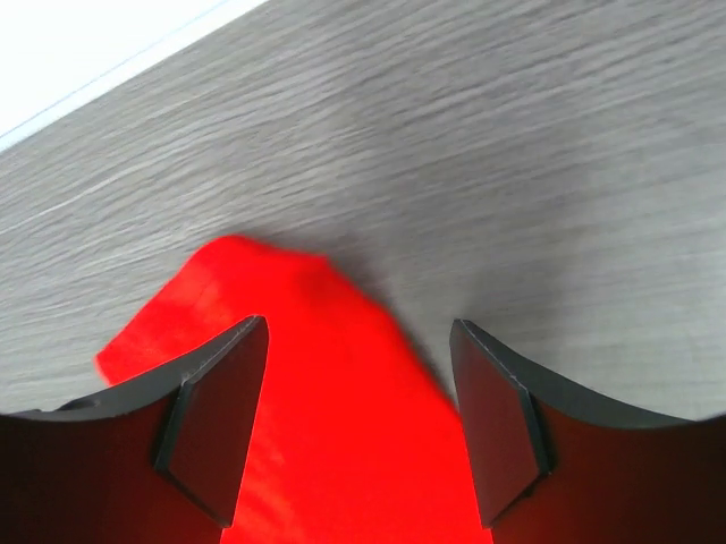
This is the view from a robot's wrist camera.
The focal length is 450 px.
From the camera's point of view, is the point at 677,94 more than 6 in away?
no

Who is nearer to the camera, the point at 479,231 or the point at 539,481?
the point at 539,481

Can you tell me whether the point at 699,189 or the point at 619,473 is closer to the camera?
the point at 619,473

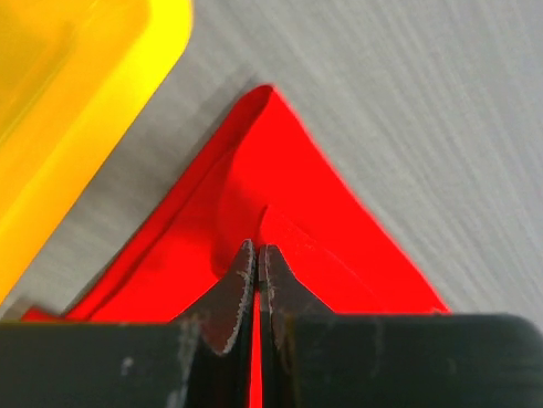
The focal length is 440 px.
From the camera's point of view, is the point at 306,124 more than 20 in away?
no

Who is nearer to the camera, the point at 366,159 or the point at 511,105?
the point at 366,159

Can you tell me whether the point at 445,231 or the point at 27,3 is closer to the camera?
the point at 27,3

